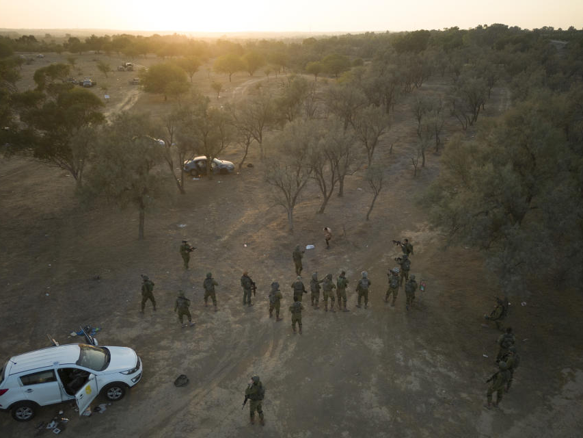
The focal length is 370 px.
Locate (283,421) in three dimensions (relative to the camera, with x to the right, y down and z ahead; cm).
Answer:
(-21, 525, 971)

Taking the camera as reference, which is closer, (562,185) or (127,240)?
(562,185)

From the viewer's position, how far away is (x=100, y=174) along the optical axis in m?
17.6

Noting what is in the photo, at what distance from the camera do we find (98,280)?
52.7 feet

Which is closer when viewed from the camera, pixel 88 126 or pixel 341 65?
pixel 88 126

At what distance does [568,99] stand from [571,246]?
23698 mm

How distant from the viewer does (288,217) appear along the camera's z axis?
2118 centimetres

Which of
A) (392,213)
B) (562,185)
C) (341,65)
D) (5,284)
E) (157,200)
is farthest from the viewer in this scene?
(341,65)

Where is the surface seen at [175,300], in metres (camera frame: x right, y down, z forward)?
(-4.64, 3.24, 15.07)

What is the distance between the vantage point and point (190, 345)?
12.4 metres

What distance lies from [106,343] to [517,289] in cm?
1371

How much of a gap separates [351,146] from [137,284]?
1464cm

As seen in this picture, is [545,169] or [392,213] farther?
[392,213]

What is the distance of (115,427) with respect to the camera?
9490mm

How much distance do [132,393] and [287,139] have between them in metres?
16.0

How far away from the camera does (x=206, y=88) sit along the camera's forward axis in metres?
66.5

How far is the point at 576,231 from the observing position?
13.4 meters

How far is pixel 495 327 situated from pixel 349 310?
17.5ft

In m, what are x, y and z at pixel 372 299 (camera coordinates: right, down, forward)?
(3.32, 3.30, 15.25)

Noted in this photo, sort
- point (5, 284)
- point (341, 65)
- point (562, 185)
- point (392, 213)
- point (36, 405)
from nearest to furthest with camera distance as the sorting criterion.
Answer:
point (36, 405), point (562, 185), point (5, 284), point (392, 213), point (341, 65)

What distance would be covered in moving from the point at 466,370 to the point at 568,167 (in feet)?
32.1

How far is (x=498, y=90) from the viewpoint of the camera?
206 ft

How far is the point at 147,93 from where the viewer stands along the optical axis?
59.7m
